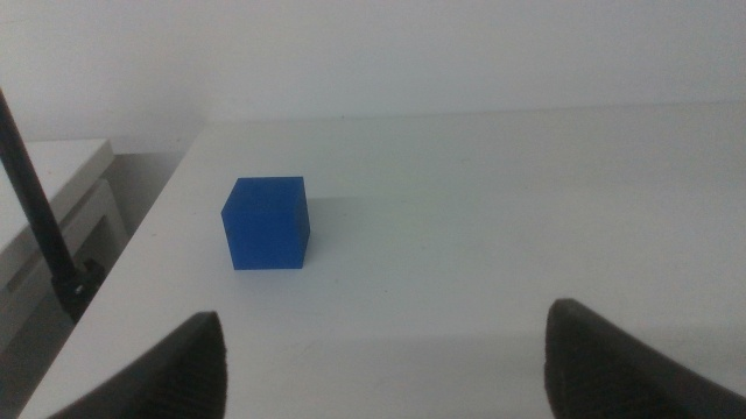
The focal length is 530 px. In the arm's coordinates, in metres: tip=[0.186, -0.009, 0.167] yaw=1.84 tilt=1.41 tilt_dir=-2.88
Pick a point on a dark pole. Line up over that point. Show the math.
Dark pole: at (41, 233)
Where the gripper would land: below the image
Offset right in the image ~ -0.260 m
Offset up in the image ~ 0.258 m
Image right, in the arm's axes = (cos(yaw), sin(yaw)) = (cos(1.84), sin(1.84)) = (-0.266, 0.964)
Image up, in the arm's axes = (-sin(yaw), cos(yaw)) = (-0.964, -0.266)
Move = offset right * image right + offset up * image up = -0.260 * (-0.266, 0.964) + 0.258 * (-0.964, -0.266) = (-0.180, -0.319) m
Target = tip + move = (0.186, -0.009) + (-0.180, -0.319) = (0.006, -0.328) m
Length of the move = sqrt((-0.180)**2 + (-0.319)**2) = 0.366 m
Already lined up (within 0.02 m)? 0.366 >= 0.02, so no
